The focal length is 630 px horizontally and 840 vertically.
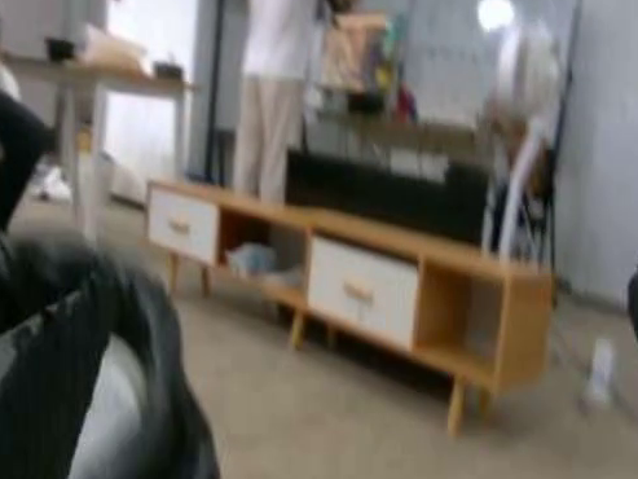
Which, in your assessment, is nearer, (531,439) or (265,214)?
(531,439)

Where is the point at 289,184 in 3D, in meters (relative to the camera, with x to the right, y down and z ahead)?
(-0.131, -0.176, 2.783)

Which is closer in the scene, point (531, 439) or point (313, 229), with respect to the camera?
point (531, 439)

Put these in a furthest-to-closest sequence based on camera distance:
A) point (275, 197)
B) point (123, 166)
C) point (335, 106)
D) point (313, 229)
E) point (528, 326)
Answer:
1. point (123, 166)
2. point (335, 106)
3. point (275, 197)
4. point (313, 229)
5. point (528, 326)

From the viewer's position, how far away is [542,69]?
2.336 metres

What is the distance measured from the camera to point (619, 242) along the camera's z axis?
13.973ft

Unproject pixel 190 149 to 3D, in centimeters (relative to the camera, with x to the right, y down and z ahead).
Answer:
(-90.0, -46.7, 448.2)

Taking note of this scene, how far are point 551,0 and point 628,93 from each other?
0.743m

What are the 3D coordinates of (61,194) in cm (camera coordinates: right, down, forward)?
(-197.6, -25.0, 487.3)

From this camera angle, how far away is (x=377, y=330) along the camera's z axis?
2.049 metres

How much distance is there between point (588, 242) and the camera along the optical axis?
14.411 feet

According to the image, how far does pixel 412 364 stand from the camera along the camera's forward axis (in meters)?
2.435

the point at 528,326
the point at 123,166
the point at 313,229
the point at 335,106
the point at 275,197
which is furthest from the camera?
the point at 123,166

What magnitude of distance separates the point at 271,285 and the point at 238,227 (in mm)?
333

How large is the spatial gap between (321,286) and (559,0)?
10.597 feet

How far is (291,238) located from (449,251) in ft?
2.439

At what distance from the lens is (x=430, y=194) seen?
2321 millimetres

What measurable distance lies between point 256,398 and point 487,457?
68.8 cm

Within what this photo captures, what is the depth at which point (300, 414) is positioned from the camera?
1827 millimetres

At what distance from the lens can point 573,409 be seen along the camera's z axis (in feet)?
7.390

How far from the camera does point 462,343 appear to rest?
6.915 feet

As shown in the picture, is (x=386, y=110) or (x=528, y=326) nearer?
(x=528, y=326)

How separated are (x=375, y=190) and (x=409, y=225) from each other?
0.625 feet
